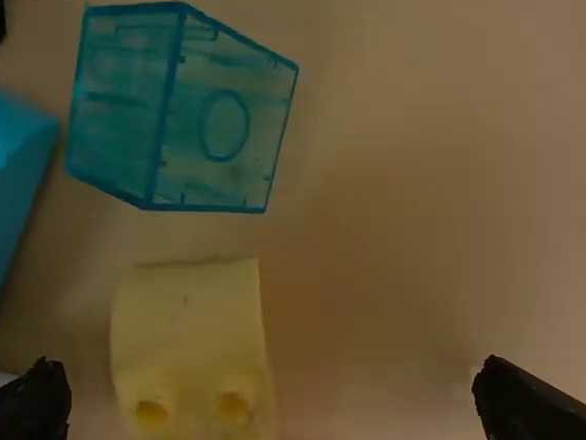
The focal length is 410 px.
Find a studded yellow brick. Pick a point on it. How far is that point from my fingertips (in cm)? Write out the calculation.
Where the fingertips would meet: at (265, 384), depth ~ 9.5 cm
Studded yellow brick: at (190, 332), depth ~ 9.2 cm
Ahead = object depth - fingertip depth = 9.2 - 9.5 = -0.3 cm
Right of the fingertips ~ -1.7 cm
Down from the fingertips ~ -1.3 cm
Distance = sqrt(ahead**2 + right**2 + down**2) = sqrt((-0.3)**2 + (-1.7)**2 + (-1.3)**2) = 2.2 cm
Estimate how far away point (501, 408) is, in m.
0.085
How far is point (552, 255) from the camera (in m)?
0.099
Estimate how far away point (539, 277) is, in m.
0.100
